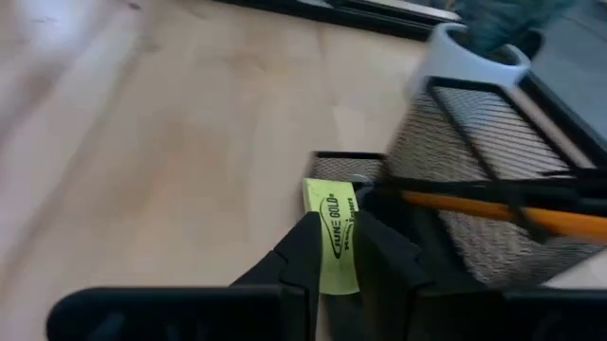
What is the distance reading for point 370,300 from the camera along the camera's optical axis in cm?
8.2

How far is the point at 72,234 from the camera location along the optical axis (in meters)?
0.172

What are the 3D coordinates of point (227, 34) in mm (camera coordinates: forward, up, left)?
(366, 164, 94)

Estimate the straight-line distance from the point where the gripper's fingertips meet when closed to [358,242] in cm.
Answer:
1.9

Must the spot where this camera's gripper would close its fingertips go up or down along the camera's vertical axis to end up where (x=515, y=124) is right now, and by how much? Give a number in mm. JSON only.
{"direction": "up", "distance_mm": 44}

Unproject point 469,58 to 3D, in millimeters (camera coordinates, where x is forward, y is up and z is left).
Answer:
(295, 109, -158)

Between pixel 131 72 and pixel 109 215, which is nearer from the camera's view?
pixel 109 215

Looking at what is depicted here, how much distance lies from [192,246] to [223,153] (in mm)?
80

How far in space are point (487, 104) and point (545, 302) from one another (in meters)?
0.168

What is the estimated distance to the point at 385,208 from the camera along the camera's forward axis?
0.665ft

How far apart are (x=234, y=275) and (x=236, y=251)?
1.5 cm

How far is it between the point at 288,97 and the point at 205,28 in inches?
6.01

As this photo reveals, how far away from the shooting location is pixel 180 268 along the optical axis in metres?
0.173

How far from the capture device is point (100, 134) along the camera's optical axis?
8.81 inches

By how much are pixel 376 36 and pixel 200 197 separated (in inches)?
14.90

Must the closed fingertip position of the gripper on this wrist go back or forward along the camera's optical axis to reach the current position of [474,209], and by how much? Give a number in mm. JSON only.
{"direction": "forward", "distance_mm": 34}

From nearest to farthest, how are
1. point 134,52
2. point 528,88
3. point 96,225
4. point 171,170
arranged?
point 96,225, point 171,170, point 134,52, point 528,88

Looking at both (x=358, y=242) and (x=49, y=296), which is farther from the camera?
(x=49, y=296)

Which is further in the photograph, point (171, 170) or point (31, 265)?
point (171, 170)

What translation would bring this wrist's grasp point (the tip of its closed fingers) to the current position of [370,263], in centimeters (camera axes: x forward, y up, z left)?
(-2.8, -0.6, -0.6)

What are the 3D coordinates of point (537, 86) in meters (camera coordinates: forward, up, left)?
(0.436, 0.122, -0.332)

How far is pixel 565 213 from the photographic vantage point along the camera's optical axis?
0.113m

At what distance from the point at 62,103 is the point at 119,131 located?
5.4 cm

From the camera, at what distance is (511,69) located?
0.295m

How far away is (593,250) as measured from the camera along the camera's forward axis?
116 mm

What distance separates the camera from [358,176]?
0.702ft

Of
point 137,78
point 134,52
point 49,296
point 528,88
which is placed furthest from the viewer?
point 528,88
